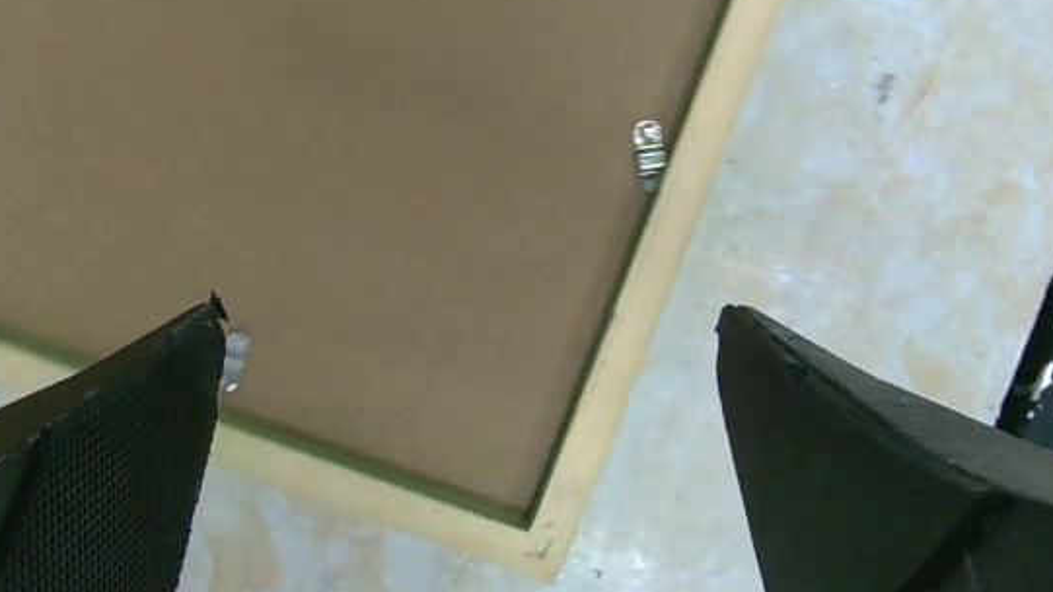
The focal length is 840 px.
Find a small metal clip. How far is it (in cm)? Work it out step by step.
Position in the image: (649, 133)
Edges: (646, 121), (655, 190)
Size in pixels = √((655 - 646)² + (190 - 121)²) = 70 px
True size ≈ 2.3 cm
Depth = focal length × true size / size in pixels = 840 × 2.3 / 70 = 27.6 cm
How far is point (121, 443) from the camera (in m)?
0.104
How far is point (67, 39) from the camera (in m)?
0.281
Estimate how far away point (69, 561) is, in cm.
9.1
